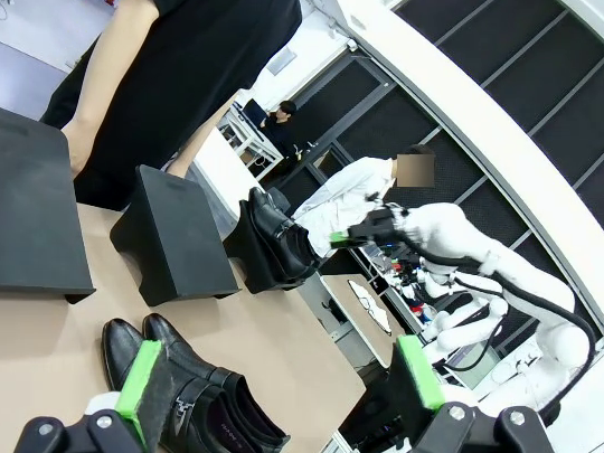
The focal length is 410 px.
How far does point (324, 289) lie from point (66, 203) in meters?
1.706

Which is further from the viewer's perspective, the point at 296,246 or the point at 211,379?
the point at 296,246

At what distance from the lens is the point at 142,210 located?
645mm

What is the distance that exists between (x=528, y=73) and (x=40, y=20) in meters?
4.779

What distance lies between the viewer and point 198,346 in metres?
0.659

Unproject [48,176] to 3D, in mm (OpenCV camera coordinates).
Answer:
(-328, -67, 453)

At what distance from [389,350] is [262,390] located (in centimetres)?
154.6

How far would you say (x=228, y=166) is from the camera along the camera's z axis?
1.656m

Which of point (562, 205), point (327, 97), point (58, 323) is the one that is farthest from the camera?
point (327, 97)

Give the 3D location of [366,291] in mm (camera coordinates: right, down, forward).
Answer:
(418, 418, 2582)

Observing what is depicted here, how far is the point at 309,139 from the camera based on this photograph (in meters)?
4.874

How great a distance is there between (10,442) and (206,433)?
0.221m

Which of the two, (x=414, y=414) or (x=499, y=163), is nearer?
(x=414, y=414)

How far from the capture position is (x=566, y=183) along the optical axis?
3.414 metres

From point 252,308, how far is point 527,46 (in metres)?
4.368

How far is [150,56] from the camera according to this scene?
27.01 inches

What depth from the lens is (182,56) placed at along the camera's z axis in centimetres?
70.2

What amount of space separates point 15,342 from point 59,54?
311.8 cm

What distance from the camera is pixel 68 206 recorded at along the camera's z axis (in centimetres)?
46.8

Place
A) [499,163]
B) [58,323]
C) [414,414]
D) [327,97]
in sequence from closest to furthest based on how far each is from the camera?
1. [414,414]
2. [58,323]
3. [499,163]
4. [327,97]

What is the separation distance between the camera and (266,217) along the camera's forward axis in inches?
40.95

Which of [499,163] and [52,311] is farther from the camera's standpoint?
[499,163]

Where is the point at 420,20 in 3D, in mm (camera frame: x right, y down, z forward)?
(1412, -2430, 4245)
